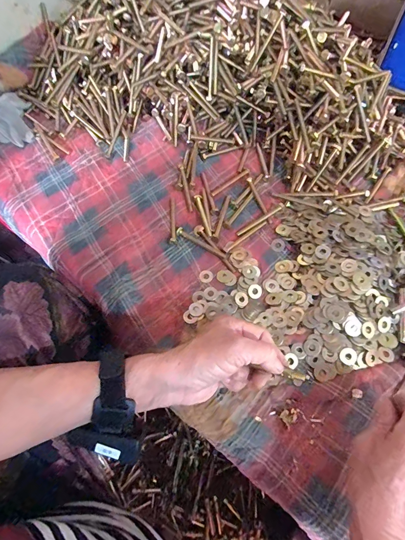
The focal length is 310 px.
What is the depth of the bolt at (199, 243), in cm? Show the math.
Endpoints: (176, 230), (226, 256)
True span ~ 8.2 cm
Apparent span = sqrt((226 - 176)**2 + (256 - 230)**2) = 56 px
Distance from the camera = focal length * true span / apparent span = 310 * 8.2 / 56 = 45.4 cm
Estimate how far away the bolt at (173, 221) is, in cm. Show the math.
Endpoints: (173, 198), (173, 243)
True span ~ 6.9 cm
Apparent span = 243 - 198 = 45 px
Distance from the camera = focal length * true span / apparent span = 310 * 6.9 / 45 = 47.5 cm
